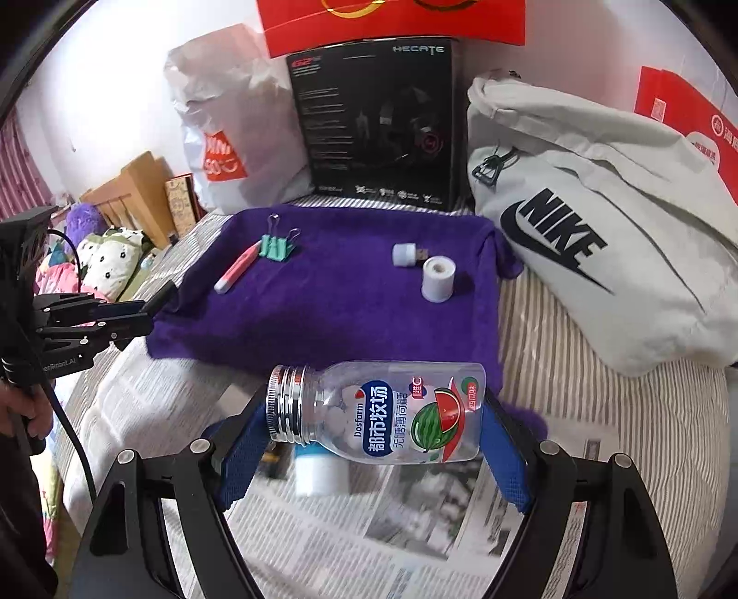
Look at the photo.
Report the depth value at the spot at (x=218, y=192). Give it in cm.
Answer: 37.4
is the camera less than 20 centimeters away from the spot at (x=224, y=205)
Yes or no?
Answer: no
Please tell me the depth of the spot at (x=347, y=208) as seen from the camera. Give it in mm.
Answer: 318
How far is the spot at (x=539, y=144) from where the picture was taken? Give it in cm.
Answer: 21.1
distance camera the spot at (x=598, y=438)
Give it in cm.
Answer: 15.3
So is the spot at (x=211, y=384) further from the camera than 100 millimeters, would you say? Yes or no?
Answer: yes
